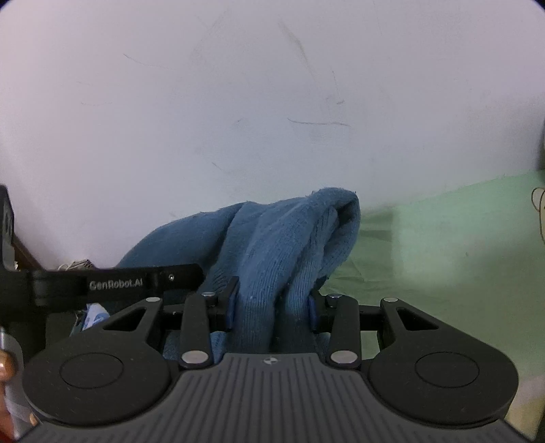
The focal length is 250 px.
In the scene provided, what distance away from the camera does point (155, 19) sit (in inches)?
8.34

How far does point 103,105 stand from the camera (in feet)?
1.033

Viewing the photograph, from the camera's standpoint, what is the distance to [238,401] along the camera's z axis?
0.139ft

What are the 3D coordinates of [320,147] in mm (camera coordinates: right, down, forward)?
(56, -85, 280)

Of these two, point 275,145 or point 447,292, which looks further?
point 275,145

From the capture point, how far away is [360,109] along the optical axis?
236mm

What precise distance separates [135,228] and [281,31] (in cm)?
47.2

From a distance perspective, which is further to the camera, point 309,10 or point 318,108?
point 318,108

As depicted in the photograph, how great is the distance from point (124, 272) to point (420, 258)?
245mm

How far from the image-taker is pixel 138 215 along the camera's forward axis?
1.526 feet

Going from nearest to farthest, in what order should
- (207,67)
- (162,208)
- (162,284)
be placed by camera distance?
(162,284), (207,67), (162,208)

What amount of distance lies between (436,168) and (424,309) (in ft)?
0.543

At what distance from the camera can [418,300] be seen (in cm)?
18.5

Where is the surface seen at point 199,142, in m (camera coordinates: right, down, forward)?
(-0.096, -0.105, 0.319)

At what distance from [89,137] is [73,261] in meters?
0.734

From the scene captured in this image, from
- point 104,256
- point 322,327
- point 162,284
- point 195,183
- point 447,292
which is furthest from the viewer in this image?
point 104,256

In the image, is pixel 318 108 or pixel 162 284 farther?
pixel 318 108

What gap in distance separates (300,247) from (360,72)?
199 mm

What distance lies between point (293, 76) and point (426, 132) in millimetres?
156

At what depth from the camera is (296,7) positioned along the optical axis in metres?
0.182

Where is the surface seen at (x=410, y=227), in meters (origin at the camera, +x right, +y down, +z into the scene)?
(0.149, 0.007, 0.244)

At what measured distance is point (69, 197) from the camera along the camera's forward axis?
0.522m

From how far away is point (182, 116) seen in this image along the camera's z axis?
0.299 m
